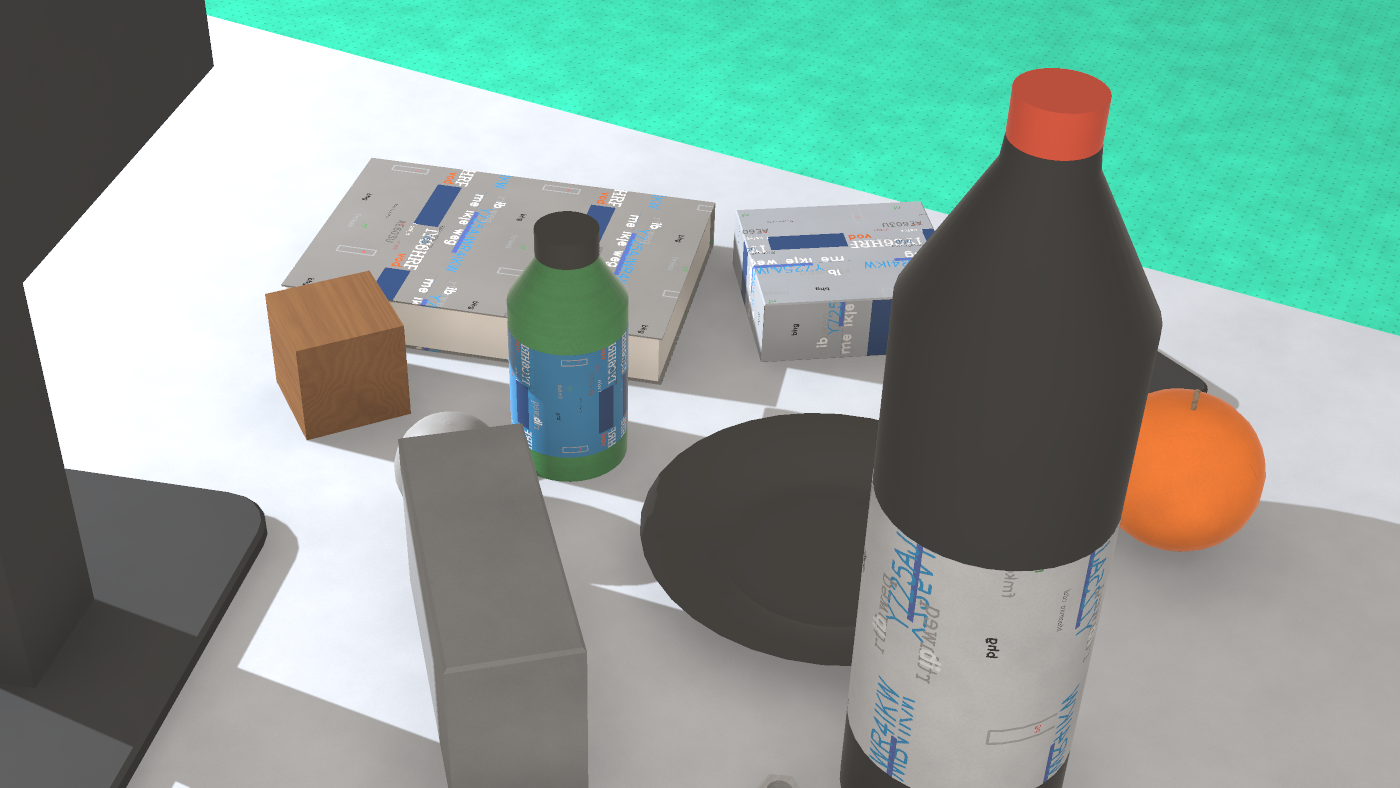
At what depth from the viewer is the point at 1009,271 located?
0.567m

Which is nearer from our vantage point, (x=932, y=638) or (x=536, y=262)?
(x=932, y=638)

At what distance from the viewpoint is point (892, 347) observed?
60.7 cm

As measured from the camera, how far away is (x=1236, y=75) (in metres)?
3.373

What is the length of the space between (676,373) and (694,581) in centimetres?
17.5

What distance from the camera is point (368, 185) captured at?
1.052 meters

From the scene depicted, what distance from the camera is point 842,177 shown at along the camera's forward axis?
3.030 m

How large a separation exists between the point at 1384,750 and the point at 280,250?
63.8 centimetres

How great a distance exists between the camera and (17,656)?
74.7cm

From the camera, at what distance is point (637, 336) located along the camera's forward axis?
0.940m

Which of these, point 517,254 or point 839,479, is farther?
point 517,254

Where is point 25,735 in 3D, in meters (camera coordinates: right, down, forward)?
(-0.270, 0.137, 0.737)

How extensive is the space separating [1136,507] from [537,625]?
29.6 centimetres

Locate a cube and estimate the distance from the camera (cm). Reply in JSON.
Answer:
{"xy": [339, 354], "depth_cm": 89.0}

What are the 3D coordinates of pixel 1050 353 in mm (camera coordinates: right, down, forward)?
(108, -13, 568)

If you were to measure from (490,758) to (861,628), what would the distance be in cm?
15.1

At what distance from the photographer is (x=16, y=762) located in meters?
0.725

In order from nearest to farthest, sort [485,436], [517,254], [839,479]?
[485,436]
[839,479]
[517,254]
